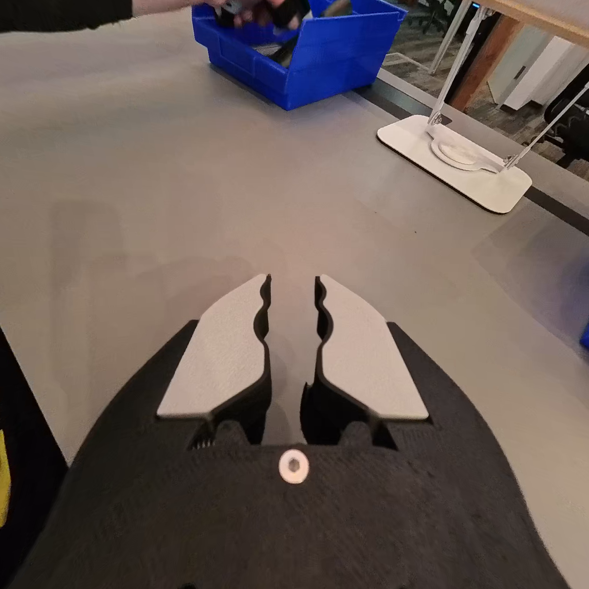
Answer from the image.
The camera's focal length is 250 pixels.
The estimated depth of the point at (50, 136) from the camera is 26.6 cm.
The estimated depth of the point at (481, 348) from the camera is 21.7 cm.
The point at (260, 277) has a depth from the camera of 12.0 cm.
